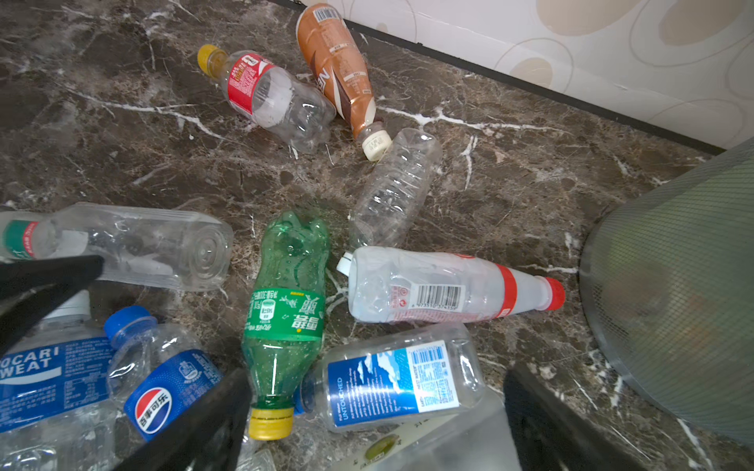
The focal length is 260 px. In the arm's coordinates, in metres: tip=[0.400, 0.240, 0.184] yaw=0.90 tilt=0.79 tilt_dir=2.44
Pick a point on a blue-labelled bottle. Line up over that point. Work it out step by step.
Blue-labelled bottle: pixel (392, 383)
Spot straight below the gripper: (369, 354)
Gap right in the picture ≈ 0.016 m
Gap up in the picture ≈ -0.018 m
Picture right, in the arm's axes = (cos(yaw), sin(yaw)) = (cos(0.90), sin(0.90)) = (0.622, 0.783)
Picture up, in the arm's axes = (-sin(yaw), cos(yaw)) = (-0.783, 0.622)
Move = gap right × picture right + gap up × picture up = 0.016 × (0.622, 0.783) + (-0.018) × (-0.783, 0.622) = (0.024, 0.001) m
New position = tip + move = (0.400, 0.240) + (0.024, 0.001) = (0.424, 0.241) m
Distance to move = √(0.024² + 0.001²) = 0.024 m
Lined up to begin with (within 0.02 m)? 0.024 ≥ 0.02, so no
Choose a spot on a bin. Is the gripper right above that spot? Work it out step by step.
Bin: pixel (673, 284)
Spot straight below the gripper: (369, 354)
Gap right in the picture ≈ 0.233 m
Gap up in the picture ≈ 0.044 m
Picture right, in the arm's axes = (cos(yaw), sin(yaw)) = (cos(0.90), sin(0.90)) = (0.622, 0.783)
Picture up, in the arm's axes = (-sin(yaw), cos(yaw)) = (-0.783, 0.622)
Move = gap right × picture right + gap up × picture up = 0.233 × (0.622, 0.783) + 0.044 × (-0.783, 0.622) = (0.110, 0.210) m
New position = tip + move = (0.400, 0.240) + (0.110, 0.210) = (0.510, 0.450) m
Distance to move = √(0.110² + 0.210²) = 0.237 m
Lined up (within 0.02 m)? 0.237 ≥ 0.02, so no
